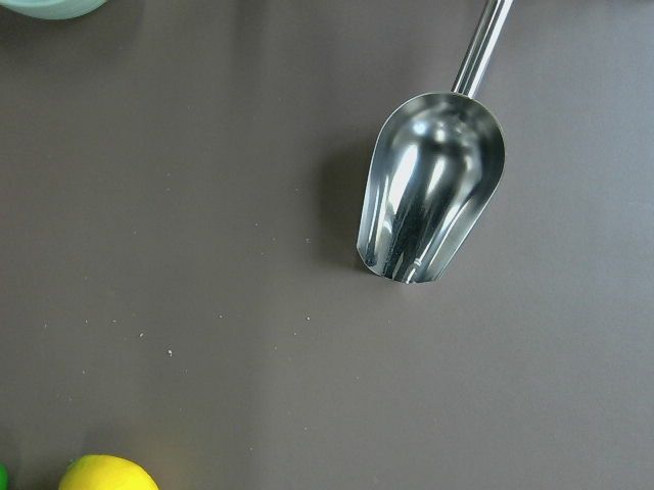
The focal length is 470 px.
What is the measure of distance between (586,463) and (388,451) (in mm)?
161

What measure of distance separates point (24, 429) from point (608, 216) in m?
0.507

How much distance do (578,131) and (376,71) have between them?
179 mm

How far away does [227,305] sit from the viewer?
1.259 ft

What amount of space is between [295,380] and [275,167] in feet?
0.573

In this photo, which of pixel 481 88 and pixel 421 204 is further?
pixel 481 88

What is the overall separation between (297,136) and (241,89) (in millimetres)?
62

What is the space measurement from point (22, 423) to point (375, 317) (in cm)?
29.3

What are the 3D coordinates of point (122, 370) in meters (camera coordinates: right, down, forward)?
(-0.165, 0.101, 0.378)

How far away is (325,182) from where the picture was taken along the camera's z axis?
39.3 centimetres

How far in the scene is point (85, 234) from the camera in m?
0.385

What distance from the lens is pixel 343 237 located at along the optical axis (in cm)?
39.0

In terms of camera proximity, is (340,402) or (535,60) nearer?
(340,402)

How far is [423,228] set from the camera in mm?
373

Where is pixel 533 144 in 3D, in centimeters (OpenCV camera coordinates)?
(17.4, -8.4, 40.0)

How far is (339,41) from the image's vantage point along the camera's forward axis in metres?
0.401

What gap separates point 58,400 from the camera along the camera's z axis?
375 mm

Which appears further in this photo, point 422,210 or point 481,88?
point 481,88

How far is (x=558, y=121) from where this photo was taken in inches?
15.81

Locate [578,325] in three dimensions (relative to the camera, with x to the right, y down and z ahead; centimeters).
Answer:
(20.7, 6.7, 39.0)

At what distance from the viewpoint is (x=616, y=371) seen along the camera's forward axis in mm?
388
